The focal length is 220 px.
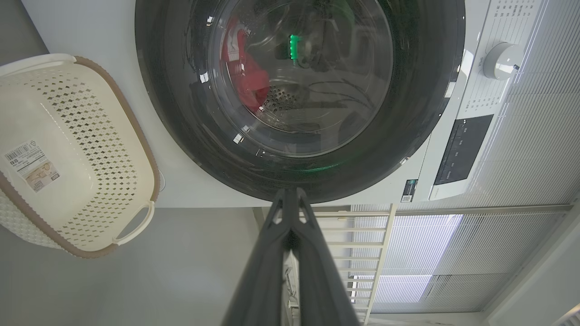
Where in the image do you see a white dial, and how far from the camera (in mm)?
[501,61], 333 mm

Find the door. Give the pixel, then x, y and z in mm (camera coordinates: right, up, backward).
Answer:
(167, 113), at (-211, 75, -376)

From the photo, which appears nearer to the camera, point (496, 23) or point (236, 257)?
point (496, 23)

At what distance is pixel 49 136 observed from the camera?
387 mm

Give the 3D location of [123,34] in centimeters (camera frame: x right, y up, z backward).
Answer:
(-27.7, 20.5, -35.4)

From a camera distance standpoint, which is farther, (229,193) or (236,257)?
(236,257)

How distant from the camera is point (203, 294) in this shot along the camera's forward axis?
0.924m

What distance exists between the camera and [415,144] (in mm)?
372

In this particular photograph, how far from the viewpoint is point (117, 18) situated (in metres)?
0.342

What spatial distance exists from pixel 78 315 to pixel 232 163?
45.2cm

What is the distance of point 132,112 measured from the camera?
42.9 cm

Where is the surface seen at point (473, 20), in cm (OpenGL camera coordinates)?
(27.5, 20.5, -31.5)

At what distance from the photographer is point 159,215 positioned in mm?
691

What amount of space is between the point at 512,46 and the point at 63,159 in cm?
80.9

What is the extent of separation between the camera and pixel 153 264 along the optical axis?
65.1 centimetres

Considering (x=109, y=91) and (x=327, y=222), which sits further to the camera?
(x=327, y=222)

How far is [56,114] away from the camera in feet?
1.303

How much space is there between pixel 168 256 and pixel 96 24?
672mm

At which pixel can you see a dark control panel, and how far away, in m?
[462,149], 0.435 m

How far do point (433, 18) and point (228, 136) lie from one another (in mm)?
364
